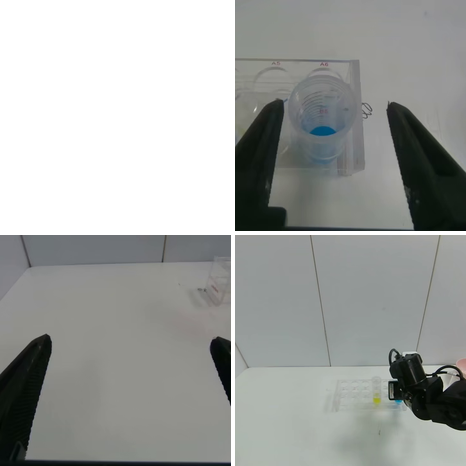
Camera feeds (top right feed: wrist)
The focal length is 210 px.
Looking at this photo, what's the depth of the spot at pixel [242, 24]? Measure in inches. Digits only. 9.4
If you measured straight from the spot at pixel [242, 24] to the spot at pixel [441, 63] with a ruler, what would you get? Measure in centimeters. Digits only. 24.3
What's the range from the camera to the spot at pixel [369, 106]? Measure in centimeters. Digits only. 22.9
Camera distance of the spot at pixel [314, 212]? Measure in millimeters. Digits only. 186
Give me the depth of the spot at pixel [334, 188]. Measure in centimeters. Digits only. 19.5
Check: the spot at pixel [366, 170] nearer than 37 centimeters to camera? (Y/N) Y
